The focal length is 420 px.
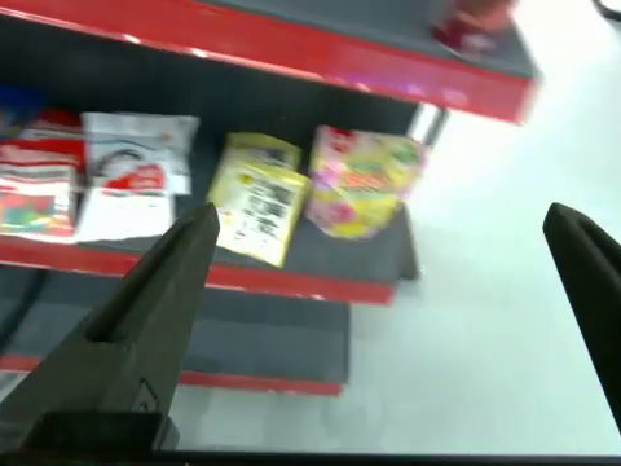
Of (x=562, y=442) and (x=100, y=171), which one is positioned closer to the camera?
(x=100, y=171)

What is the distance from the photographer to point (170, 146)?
75.7cm

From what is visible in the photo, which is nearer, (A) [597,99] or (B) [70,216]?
(B) [70,216]

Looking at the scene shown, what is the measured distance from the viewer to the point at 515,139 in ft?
5.831

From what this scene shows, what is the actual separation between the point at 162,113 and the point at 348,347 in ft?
2.254

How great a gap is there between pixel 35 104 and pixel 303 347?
74.0cm

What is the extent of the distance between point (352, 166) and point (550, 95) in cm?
184.6

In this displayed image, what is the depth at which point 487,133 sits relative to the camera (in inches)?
69.31

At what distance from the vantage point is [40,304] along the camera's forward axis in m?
1.030

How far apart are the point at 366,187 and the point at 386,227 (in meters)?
0.145

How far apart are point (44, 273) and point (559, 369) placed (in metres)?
1.427

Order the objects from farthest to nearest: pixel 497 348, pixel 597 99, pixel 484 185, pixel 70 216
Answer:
pixel 597 99
pixel 484 185
pixel 497 348
pixel 70 216

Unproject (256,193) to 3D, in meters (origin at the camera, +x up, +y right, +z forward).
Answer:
(0.067, -0.088, 0.750)

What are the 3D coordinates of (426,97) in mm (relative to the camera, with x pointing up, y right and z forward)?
(123, 107, 384)

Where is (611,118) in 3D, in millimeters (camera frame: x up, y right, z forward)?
(572, 1503, 2012)

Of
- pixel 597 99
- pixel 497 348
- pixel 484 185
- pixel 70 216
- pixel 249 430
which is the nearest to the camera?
pixel 70 216

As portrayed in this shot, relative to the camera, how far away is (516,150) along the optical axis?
1744 millimetres

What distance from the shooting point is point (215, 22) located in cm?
35.2

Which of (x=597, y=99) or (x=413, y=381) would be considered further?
(x=597, y=99)

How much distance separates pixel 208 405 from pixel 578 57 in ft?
8.282

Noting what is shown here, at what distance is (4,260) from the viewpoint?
2.242 feet

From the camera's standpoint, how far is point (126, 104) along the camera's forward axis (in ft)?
2.701

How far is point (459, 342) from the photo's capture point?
1232mm
